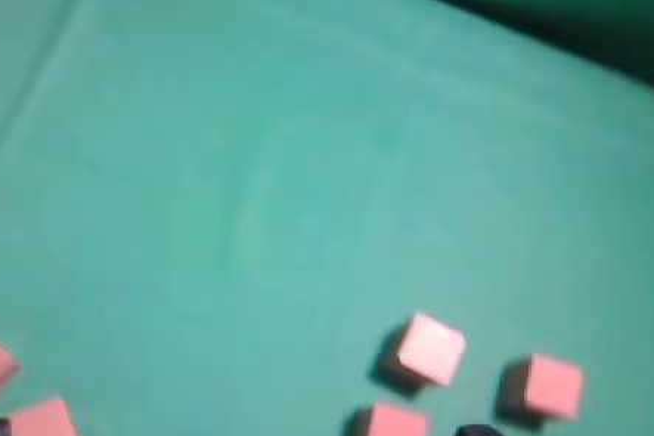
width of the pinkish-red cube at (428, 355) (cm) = 3
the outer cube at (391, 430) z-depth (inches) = 15
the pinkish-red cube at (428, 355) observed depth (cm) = 40
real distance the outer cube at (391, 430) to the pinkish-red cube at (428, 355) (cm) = 5
